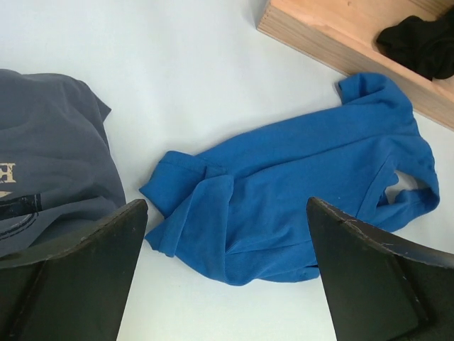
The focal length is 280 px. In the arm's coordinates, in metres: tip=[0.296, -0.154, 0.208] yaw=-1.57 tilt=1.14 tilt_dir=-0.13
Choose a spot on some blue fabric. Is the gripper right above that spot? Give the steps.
Blue fabric: at (230, 200)
Where the gripper would land: (188, 224)
Gap right in the picture ≈ 0.051 m
Gap up in the picture ≈ 0.029 m
Picture right, in the arm's axes = (cos(yaw), sin(yaw)) = (cos(-1.57), sin(-1.57)) = (0.001, -1.000)
Picture up, in the arm's axes = (-sin(yaw), cos(yaw)) = (1.000, 0.001)
Move = gap right × picture right + gap up × picture up = 0.051 × (0.001, -1.000) + 0.029 × (1.000, 0.001) = (0.029, -0.051) m
New position = tip + move = (0.296, -0.154) + (0.029, -0.051) = (0.325, -0.205) m
Length of the move = √(0.029² + (-0.051)²) = 0.059 m
Lined up (within 0.02 m)? 0.059 ≥ 0.02, so no
